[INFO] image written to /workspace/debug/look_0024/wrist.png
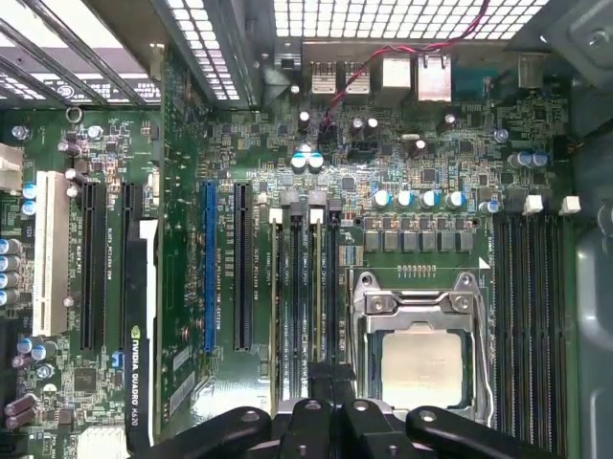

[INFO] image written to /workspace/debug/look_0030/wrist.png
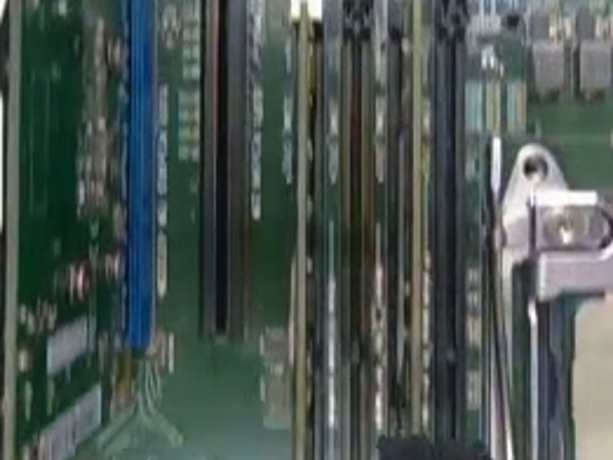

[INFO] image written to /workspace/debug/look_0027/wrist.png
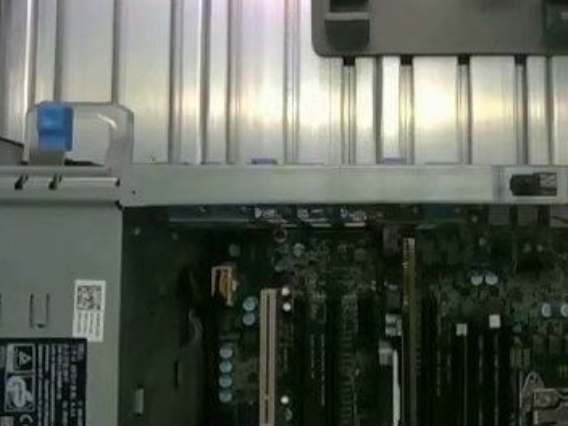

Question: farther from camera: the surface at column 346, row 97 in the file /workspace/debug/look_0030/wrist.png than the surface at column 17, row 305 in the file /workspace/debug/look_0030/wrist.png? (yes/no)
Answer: yes

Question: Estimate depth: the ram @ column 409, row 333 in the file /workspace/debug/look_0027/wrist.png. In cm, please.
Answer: 40.1 cm.

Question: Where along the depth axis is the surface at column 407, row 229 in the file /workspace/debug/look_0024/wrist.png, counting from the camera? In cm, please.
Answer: 21.1 cm, roughly.

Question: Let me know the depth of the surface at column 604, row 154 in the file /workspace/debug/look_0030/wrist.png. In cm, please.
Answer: Around 20.0 cm.

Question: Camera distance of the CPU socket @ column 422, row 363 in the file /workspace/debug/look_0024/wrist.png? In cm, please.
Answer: Roughly 20.1 cm from the viewpoint.

